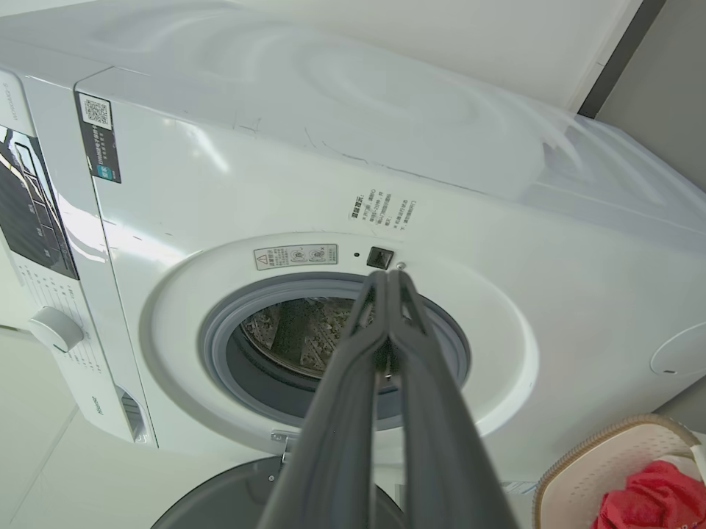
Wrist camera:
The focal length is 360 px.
Q1. What's the depth of pixel (9, 84) in this frame (cm)?
A1. 25.8

Q2. What's the depth of pixel (567, 411) in this frame (cm)?
A2. 47.9

Q3. What's the depth of pixel (371, 36) in this frame (cm)?
A3. 72.4

